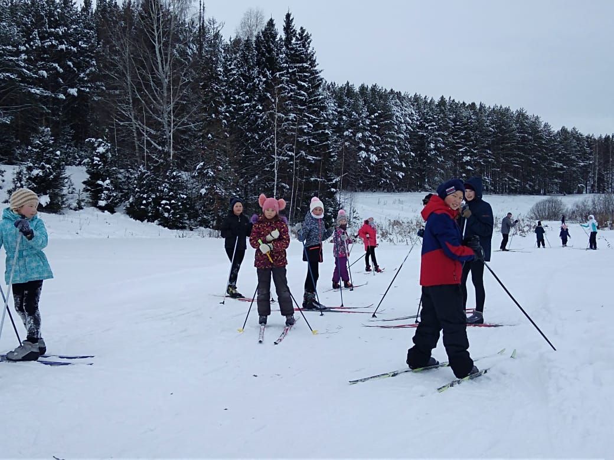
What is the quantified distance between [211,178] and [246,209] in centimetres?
385

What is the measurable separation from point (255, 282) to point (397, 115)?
41.8 m

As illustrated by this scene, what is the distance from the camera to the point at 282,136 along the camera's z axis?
26453 millimetres

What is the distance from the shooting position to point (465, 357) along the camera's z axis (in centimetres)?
363

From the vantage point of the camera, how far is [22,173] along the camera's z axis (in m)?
18.2

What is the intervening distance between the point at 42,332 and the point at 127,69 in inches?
893

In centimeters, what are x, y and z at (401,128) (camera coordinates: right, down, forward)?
(1105, -1188, 4794)

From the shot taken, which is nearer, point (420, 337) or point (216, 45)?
point (420, 337)

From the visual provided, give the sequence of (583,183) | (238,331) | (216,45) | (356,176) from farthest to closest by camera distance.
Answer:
(583,183) > (356,176) > (216,45) > (238,331)

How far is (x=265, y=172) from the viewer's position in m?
27.7

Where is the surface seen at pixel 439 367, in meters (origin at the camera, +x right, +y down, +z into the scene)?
(1.31, 1.36, 4.07)

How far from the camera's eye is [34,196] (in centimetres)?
464

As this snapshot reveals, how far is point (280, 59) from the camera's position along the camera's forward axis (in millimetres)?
28391

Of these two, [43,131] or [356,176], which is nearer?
[43,131]

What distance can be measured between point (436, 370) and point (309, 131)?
81.7 feet

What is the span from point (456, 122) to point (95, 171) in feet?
136

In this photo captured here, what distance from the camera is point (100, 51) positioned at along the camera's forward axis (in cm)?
2633

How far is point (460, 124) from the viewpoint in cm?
4884

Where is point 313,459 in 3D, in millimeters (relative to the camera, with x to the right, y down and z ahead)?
(39, 1450, 2598)

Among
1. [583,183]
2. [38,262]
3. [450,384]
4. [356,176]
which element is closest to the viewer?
[450,384]

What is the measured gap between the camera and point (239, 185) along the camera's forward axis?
85.7ft

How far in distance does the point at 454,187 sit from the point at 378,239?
696 inches
